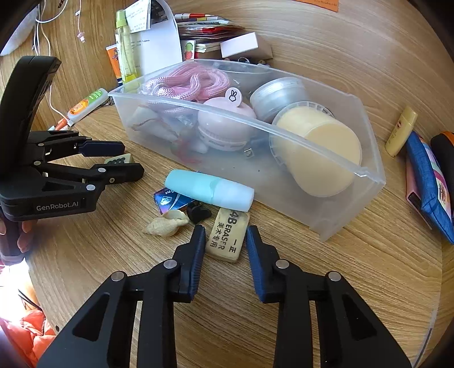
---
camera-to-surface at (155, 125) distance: 146 millimeters
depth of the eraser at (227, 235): 119 millimeters
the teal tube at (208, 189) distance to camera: 129 millimeters
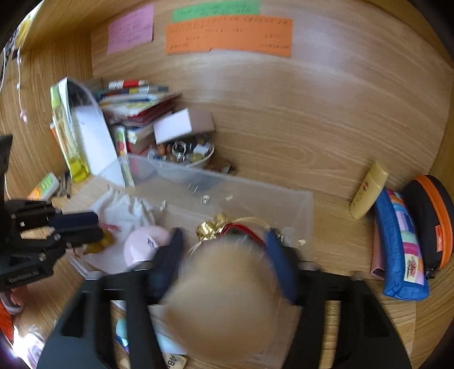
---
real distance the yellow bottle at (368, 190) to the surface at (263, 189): 179 millimeters
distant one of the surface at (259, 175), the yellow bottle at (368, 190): the surface at (259, 175)
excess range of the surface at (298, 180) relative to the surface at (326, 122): 75 millimeters
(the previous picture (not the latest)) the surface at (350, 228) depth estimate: 129 millimeters
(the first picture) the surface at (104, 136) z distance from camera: 215 millimeters
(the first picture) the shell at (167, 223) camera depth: 118 millimeters
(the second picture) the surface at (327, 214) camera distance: 246 millimeters
